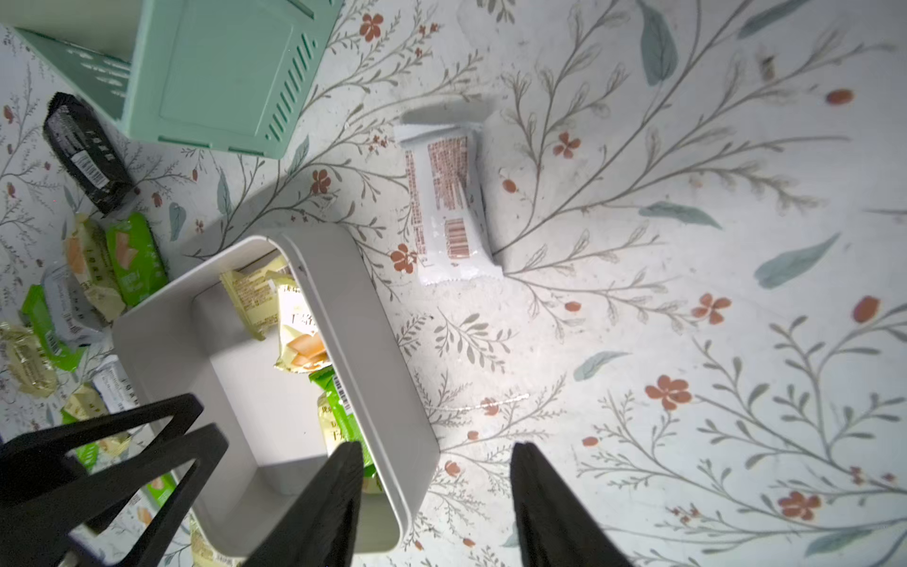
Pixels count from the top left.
Q: Which side of the black packet located at (x=73, y=133) is the inner side, facing the white packet located at (x=439, y=146), in the image, right or left? Format: JSON
A: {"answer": "right"}
Q: If a gradient fades the image to black at its bottom edge, which of the green packet located at (x=140, y=272) or the black packet located at (x=73, y=133) would be dimmed more? Format: JSON
A: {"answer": "the green packet"}
Q: In the camera's image, would moving the white packet located at (x=439, y=146) straight to the left head it toward the black packet located at (x=73, y=133)? Format: JSON
A: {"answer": "yes"}
Q: Moving sideways at a steady speed, the storage box located at (x=184, y=345) would exit the picture quickest by heading which way, left or right? Format: JSON
A: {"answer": "left"}
Q: If this photo were flipped top-to-bottom, on which side of centre would the storage box located at (x=184, y=345) be: right or left? Format: JSON
A: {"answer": "left"}
